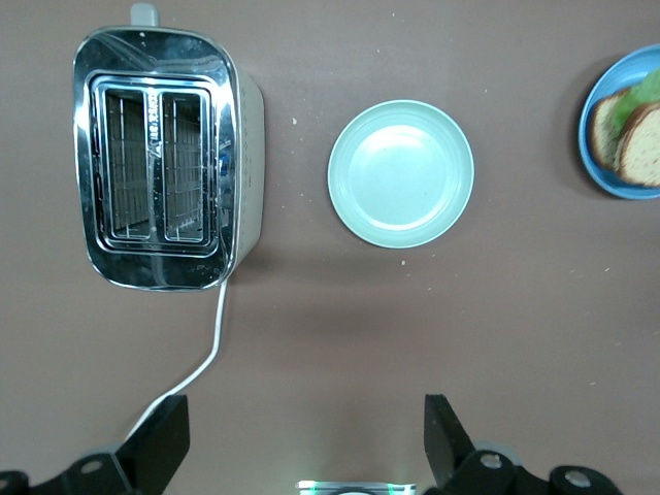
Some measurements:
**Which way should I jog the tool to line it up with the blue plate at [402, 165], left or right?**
right

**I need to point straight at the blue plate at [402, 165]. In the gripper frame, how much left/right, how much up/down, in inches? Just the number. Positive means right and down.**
[4.2, -5.8]

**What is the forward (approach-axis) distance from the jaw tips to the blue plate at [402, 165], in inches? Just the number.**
15.9

